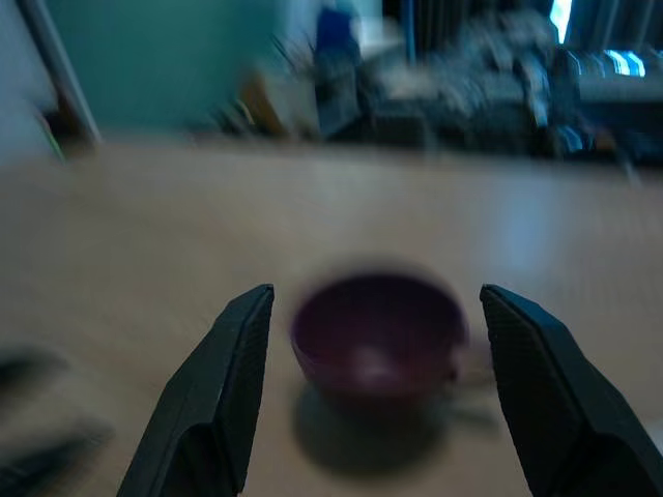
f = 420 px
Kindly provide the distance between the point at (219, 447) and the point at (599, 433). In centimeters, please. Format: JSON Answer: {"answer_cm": 6.0}
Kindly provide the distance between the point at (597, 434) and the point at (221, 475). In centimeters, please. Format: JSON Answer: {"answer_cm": 6.1}
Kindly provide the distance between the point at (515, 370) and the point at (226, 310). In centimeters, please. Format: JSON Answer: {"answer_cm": 6.3}
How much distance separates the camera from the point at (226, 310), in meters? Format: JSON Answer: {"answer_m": 0.093}
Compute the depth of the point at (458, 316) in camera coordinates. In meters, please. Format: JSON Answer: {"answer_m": 0.221}
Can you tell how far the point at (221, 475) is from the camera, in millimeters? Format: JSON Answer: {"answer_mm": 70}
